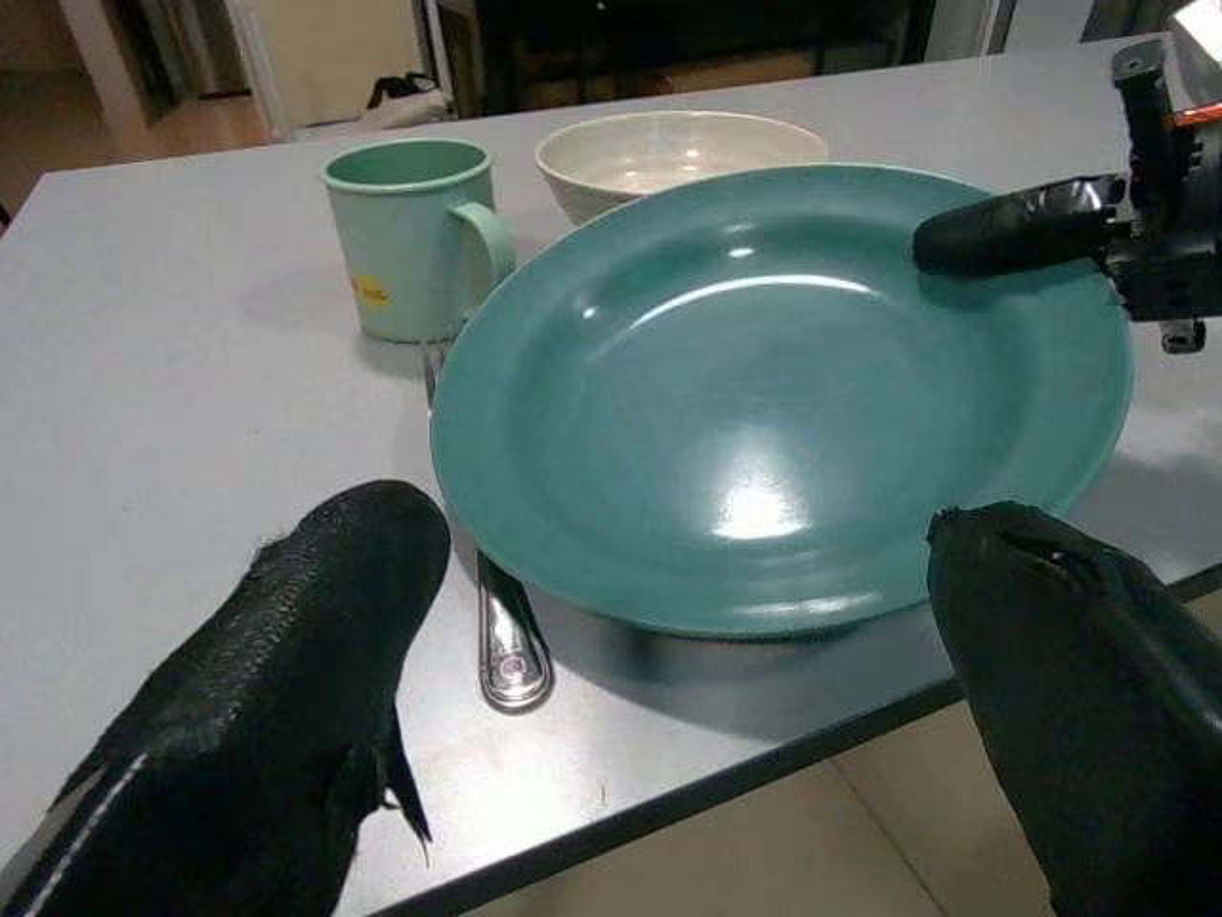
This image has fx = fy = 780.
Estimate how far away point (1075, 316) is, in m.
0.248
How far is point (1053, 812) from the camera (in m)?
0.074
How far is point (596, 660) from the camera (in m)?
0.234
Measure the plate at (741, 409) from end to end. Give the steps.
Real size ≈ 21.8 cm
Edge pixels: (438, 470), (1127, 332)
Size in pixels = √((1127 − 438)² + (470 − 332)²) = 703 px
